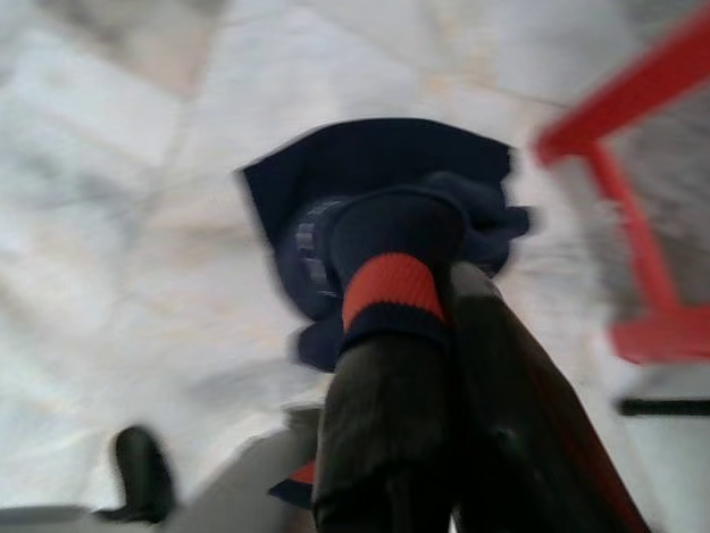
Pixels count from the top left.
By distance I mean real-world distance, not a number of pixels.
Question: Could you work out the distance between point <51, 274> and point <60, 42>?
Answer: I get 16.0 inches.

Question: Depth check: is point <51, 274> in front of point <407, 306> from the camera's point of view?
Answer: No.

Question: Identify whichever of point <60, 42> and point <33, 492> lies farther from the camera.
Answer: I think point <60, 42>.

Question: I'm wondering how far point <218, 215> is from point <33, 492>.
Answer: Roughly 18.6 inches in a straight line.

